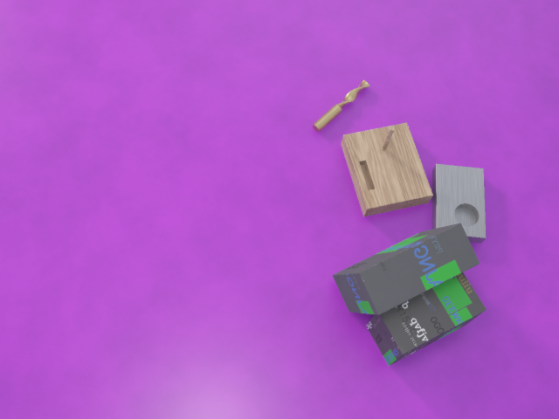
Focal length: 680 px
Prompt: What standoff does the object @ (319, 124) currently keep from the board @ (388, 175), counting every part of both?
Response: 0.02 m

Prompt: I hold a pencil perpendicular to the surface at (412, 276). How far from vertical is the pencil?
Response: 17 deg

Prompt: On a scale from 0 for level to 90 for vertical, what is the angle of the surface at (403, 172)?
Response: 0 deg

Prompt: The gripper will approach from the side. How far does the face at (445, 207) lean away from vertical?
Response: 90 deg

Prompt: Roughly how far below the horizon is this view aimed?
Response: 67 deg

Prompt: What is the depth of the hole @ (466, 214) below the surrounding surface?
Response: 0.01 m

